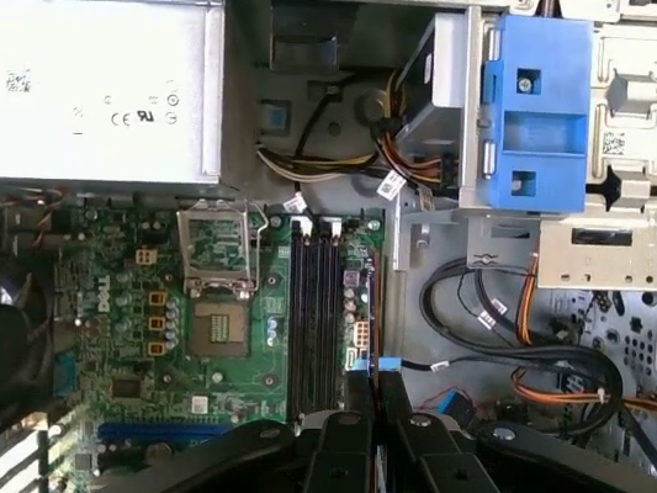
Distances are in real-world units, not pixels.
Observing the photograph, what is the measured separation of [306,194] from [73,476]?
27.2 cm

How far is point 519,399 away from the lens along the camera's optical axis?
36.2 centimetres

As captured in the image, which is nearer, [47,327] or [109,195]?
[47,327]

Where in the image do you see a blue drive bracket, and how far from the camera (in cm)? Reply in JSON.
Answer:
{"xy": [538, 114], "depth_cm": 20.6}

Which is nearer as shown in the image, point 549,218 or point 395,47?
point 549,218

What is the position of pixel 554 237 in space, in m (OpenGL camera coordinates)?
(0.101, 0.004, -0.216)

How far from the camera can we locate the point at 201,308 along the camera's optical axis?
35.4 cm

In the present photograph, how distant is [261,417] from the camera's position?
14.28 inches

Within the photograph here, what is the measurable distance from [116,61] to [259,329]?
209 mm

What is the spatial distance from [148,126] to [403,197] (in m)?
0.202

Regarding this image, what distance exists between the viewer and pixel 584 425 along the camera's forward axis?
292mm

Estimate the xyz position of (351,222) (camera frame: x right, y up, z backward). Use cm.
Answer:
(1.7, 1.7, -35.3)

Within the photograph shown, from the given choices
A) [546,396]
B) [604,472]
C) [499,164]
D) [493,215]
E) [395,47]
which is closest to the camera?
[604,472]

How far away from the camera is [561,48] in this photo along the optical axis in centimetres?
20.3

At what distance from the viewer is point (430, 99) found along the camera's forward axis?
0.713ft

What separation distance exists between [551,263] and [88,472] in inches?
13.85

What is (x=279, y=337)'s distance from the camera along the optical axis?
359 millimetres

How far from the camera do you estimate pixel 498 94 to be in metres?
0.208
